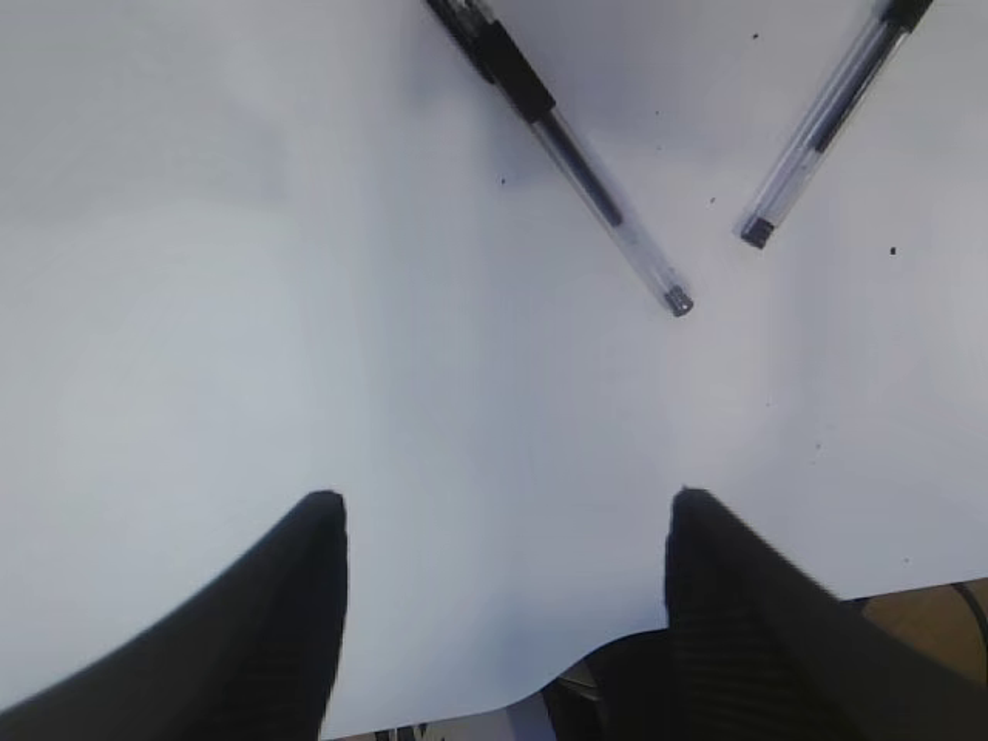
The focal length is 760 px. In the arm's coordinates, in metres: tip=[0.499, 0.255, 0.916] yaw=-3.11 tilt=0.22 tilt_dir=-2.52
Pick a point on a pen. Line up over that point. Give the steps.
Pen: at (636, 246)
Spot straight below the gripper: (428, 338)
Error right in the picture ≈ 0.072 m
Error up in the picture ≈ 0.031 m
Picture right, in the arm's axes = (cos(yaw), sin(yaw)) = (cos(-3.11), sin(-3.11)) = (-1.000, -0.032)
Picture up, in the arm's axes = (-sin(yaw), cos(yaw)) = (0.032, -1.000)
Move = error right * picture right + error up * picture up = 0.072 * (-1.000, -0.032) + 0.031 * (0.032, -1.000) = (-0.071, -0.033) m
Target = tip + move = (0.499, 0.255) + (-0.071, -0.033) = (0.428, 0.222) m
Length of the move = sqrt((-0.071)^2 + (-0.033)^2) = 0.078 m
Lined up to begin with (within 0.02 m)? 0.078 >= 0.02, so no
